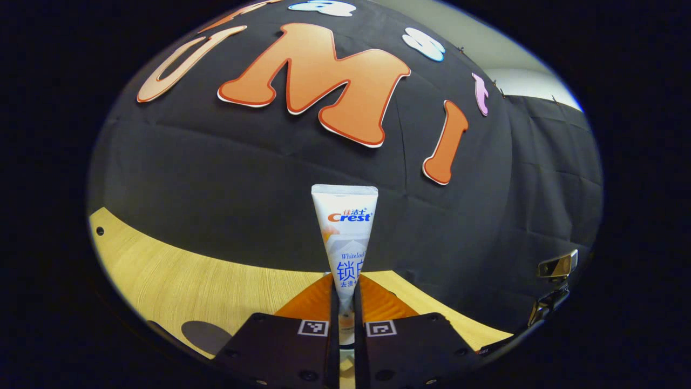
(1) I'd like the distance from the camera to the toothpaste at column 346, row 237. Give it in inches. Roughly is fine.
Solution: 3
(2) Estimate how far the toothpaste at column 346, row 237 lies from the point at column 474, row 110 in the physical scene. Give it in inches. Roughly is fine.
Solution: 33
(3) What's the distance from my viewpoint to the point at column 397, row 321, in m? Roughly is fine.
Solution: 0.06
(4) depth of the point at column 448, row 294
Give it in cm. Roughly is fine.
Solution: 67
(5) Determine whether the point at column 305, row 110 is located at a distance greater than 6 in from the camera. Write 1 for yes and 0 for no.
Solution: 1
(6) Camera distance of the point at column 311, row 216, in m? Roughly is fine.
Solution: 0.39
